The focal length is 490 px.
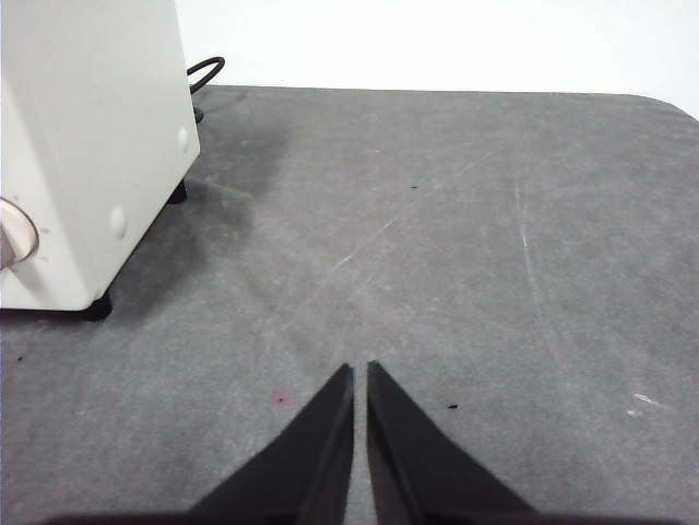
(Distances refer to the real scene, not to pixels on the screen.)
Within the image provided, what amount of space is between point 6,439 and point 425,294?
23.8cm

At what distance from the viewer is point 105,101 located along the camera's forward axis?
0.859 feet

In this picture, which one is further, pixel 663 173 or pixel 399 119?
pixel 399 119

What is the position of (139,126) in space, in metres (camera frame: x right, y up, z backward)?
(-0.134, 0.082, -0.302)

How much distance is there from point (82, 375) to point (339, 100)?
484 millimetres

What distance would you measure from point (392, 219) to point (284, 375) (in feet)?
0.587

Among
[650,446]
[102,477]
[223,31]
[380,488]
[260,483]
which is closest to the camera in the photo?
[260,483]

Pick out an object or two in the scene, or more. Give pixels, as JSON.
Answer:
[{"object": "black cord", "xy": [209, 76]}]

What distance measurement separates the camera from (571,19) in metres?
0.620

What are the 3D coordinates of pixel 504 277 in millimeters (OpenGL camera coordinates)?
(102, -11, -344)

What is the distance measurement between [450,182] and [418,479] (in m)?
0.410

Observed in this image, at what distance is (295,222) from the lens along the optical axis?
393 mm

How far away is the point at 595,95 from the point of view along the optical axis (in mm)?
694

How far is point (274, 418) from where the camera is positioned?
0.244 metres

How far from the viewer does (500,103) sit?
654mm

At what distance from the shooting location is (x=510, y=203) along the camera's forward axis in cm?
42.8

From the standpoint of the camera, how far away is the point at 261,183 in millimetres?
447

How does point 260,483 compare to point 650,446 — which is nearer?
point 260,483
